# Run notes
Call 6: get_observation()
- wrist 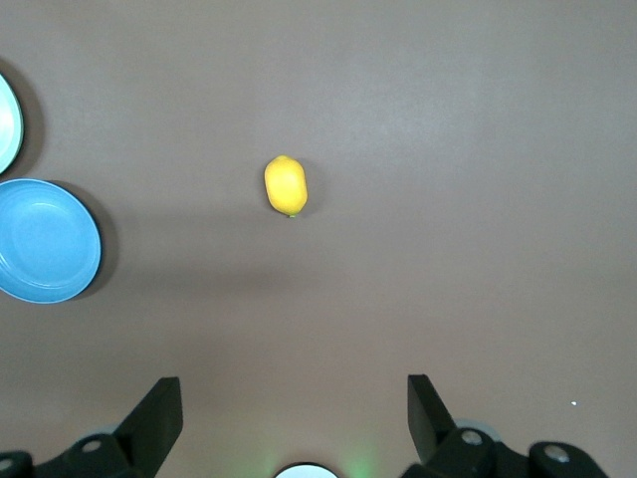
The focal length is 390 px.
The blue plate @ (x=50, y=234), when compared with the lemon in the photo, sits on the left.
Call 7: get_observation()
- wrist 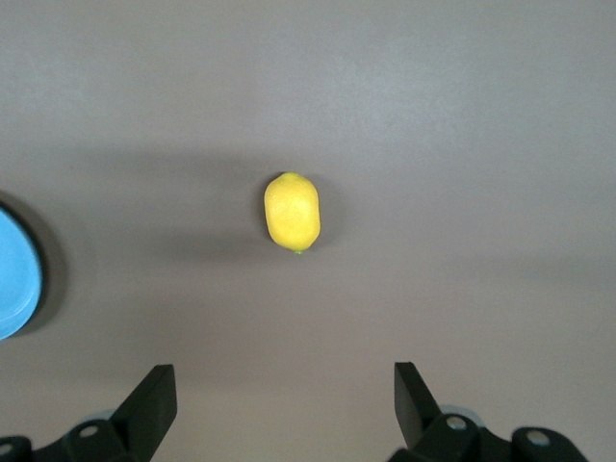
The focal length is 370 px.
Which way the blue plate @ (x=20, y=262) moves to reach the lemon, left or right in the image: right.
